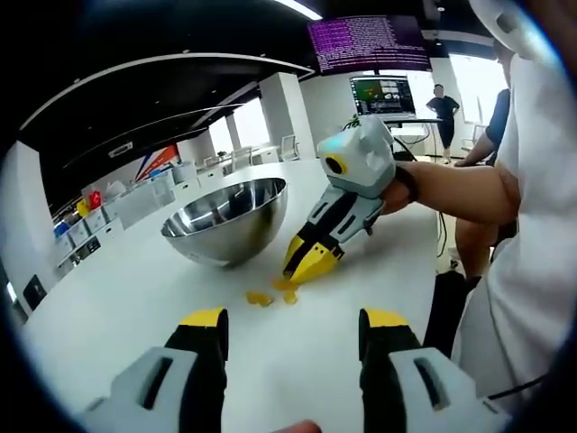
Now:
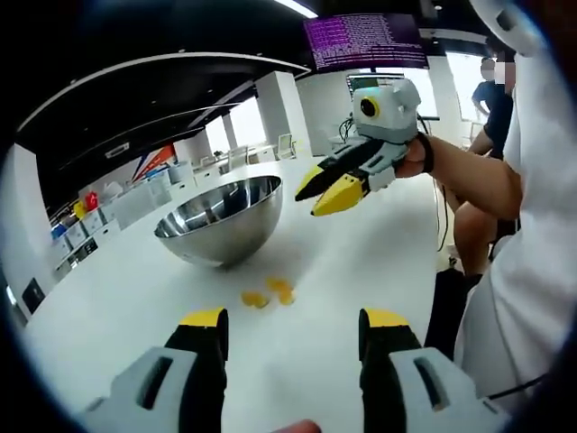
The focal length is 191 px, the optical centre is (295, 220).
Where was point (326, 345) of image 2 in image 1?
[328, 343]
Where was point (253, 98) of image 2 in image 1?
[257, 99]
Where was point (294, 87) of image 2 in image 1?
[298, 88]
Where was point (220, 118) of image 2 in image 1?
[223, 119]
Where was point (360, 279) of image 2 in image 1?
[361, 279]
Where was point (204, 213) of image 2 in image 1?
[210, 213]
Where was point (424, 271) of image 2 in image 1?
[424, 274]
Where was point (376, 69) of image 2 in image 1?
[379, 72]
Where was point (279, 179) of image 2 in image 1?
[283, 181]
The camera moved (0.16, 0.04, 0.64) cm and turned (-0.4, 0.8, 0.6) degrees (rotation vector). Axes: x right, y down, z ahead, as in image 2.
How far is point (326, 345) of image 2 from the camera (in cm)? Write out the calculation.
Match in image 1: (328, 343)
Lens distortion: too large to triangulate
Depth ≈ 12.9 cm
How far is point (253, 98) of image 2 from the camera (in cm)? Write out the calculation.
Match in image 1: (257, 99)
Lens distortion: too large to triangulate
Depth ≈ 435.3 cm
